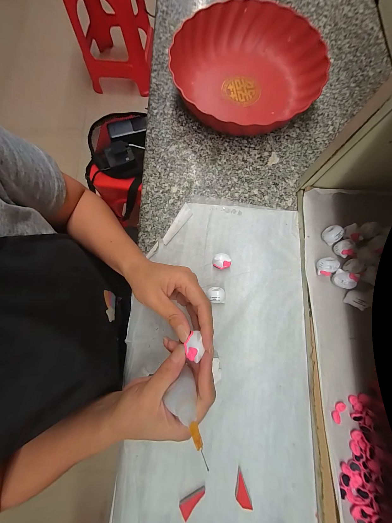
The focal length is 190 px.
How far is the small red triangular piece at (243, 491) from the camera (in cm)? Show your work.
Opposite edges: (238, 467), (252, 510)
Real size ≈ 5.3 cm
Size in pixels = √((252 − 238)² + (510 − 467)²) = 45 px
Distance = focal length × real size ÷ size in pixels = 190 × 5.3 ÷ 45 = 22.4 cm
